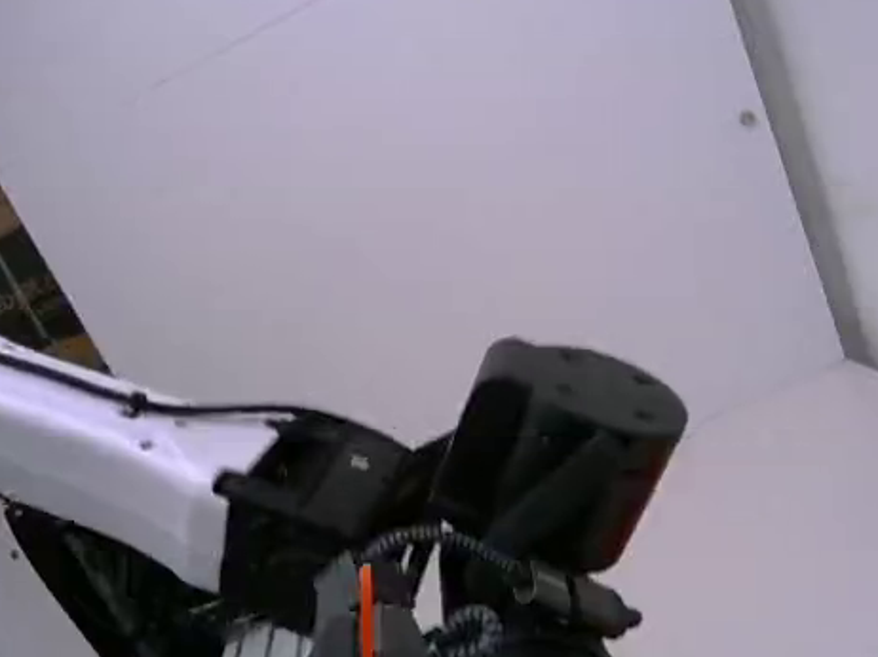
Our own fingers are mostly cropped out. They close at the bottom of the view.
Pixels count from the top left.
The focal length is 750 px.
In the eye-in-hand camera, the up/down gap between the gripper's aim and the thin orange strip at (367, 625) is 0.9cm up.
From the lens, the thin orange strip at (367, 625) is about 8.6cm away.
